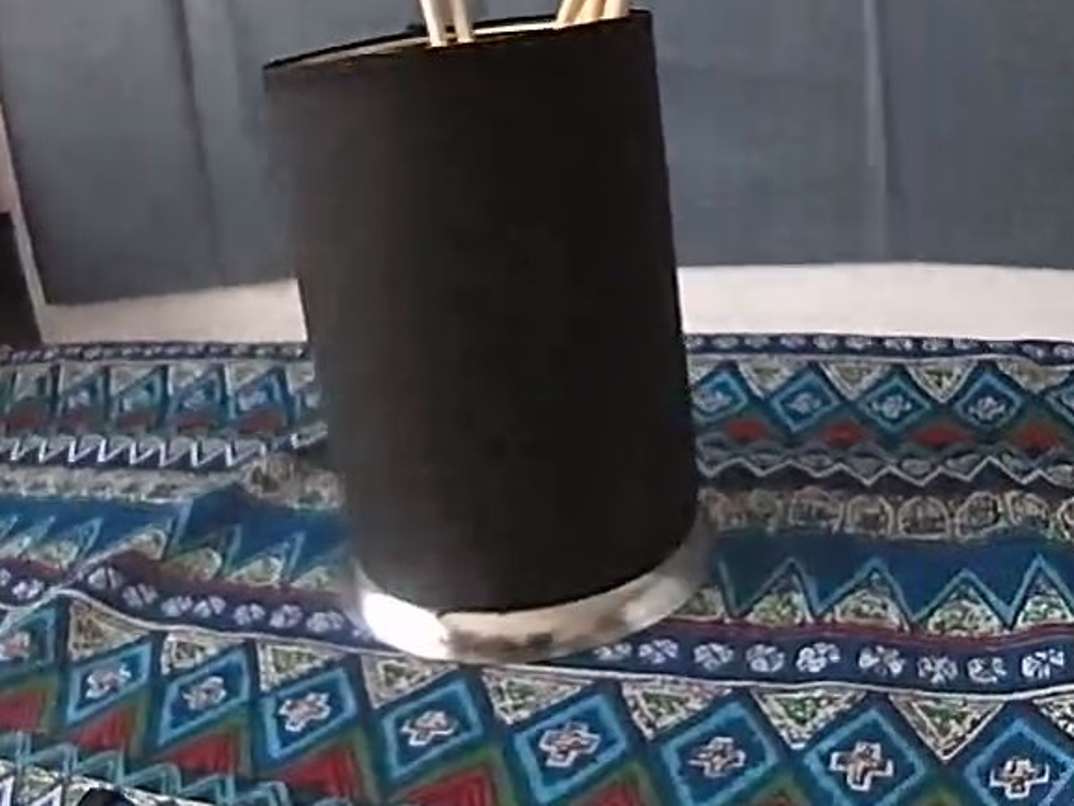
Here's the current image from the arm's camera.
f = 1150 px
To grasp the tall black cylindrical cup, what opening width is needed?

3.9in

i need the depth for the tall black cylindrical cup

10.6in

